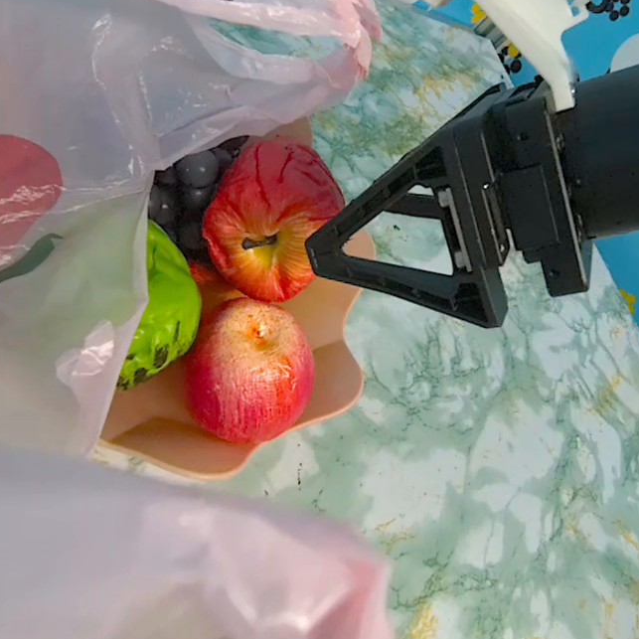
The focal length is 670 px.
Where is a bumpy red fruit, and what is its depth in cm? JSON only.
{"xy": [278, 198], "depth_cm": 29.9}
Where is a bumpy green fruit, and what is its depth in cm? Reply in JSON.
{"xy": [172, 318], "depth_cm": 26.3}
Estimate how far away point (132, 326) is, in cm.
22.7
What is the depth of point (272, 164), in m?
0.308
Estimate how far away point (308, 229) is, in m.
0.300
